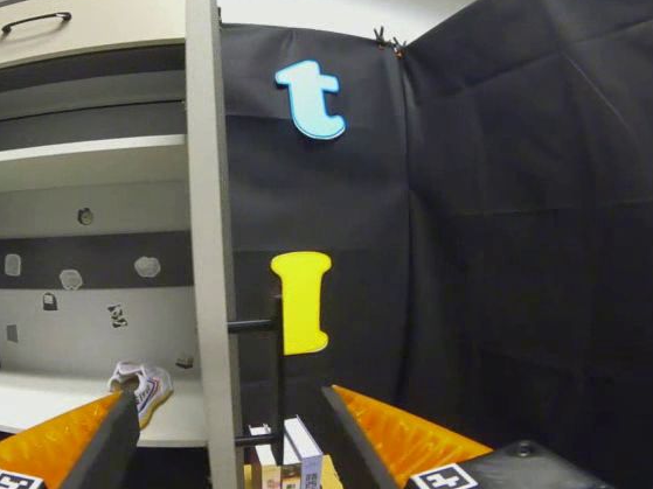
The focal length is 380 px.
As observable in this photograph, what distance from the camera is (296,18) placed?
109.8 cm

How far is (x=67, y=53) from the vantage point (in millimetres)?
353

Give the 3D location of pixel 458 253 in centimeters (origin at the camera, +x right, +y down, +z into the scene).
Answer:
(37.0, 3.2, 100.1)

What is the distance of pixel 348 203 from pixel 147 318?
26.17 inches

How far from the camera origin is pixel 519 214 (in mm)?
815

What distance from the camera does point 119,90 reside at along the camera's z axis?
21.47 inches

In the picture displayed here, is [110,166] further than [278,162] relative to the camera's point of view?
No

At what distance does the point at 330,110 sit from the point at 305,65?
0.18 meters

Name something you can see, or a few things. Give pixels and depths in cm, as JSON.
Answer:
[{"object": "shelf", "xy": [180, 414], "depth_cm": 48.9}, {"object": "books", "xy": [289, 487], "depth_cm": 51.9}, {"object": "cabinet", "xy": [47, 160], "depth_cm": 39.4}]

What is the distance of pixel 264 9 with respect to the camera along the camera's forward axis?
41.57 inches

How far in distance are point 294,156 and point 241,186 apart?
0.18m

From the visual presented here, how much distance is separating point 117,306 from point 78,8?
0.62 m

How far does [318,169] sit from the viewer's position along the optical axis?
1056mm

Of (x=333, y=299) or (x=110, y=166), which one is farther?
(x=333, y=299)

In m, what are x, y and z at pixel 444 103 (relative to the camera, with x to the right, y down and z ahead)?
(0.381, -0.465, 1.029)

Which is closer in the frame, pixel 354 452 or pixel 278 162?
pixel 354 452

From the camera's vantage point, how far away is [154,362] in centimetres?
65.9

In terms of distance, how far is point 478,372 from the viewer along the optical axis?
892 millimetres
